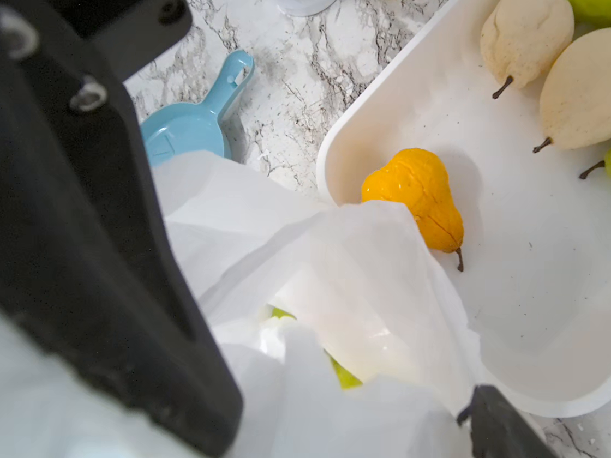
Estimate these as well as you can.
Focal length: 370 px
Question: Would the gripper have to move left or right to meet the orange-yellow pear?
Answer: right

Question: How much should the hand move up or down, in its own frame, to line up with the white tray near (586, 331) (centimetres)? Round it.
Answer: down 12 cm

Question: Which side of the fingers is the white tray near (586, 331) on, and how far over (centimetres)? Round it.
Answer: right 18 cm

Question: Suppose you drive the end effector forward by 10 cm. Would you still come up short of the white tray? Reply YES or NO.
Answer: YES

